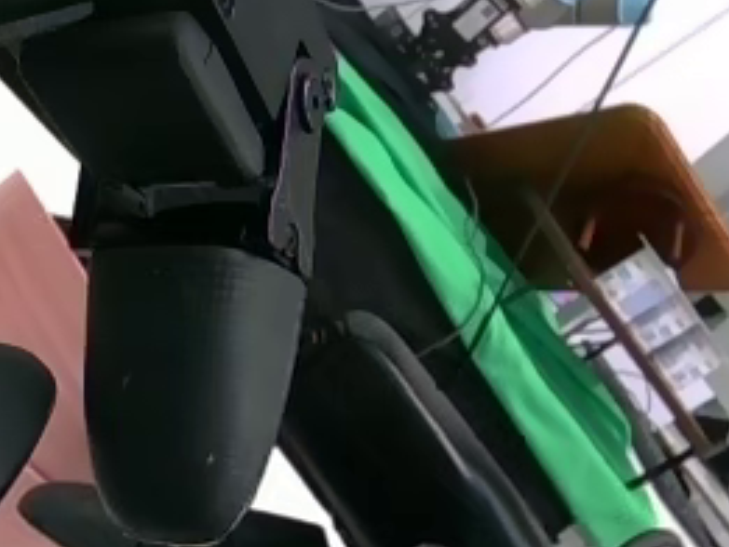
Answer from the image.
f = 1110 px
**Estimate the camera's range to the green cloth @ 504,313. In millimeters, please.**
Somewhere near 1092 mm.

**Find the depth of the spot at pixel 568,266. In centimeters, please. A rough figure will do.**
The depth is 116 cm.

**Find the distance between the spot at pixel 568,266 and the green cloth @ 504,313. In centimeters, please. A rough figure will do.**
Roughly 11 cm.

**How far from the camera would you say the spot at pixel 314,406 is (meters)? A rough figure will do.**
I'd estimate 0.26 m.

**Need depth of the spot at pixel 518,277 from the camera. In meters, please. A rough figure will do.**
That's 1.22 m.

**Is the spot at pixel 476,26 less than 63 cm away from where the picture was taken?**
Nope

